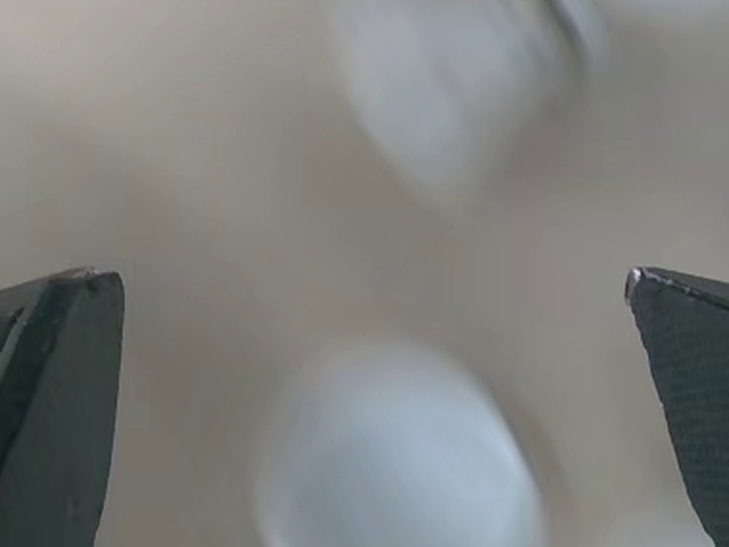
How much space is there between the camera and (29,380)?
0.213 ft

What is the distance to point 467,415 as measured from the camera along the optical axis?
0.202 m

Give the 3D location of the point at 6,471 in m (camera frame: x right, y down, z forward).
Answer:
(-0.028, 0.016, 0.059)

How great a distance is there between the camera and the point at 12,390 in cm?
6.3

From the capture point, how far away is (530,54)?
263 mm

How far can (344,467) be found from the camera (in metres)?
0.201

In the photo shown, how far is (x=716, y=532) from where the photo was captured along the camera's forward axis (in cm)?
8.7

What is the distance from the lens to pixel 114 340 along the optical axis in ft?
0.309

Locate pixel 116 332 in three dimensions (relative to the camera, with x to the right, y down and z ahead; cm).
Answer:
(-3.2, 0.8, 9.5)

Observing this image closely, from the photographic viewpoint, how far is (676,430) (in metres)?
0.096

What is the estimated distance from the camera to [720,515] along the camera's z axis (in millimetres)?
86
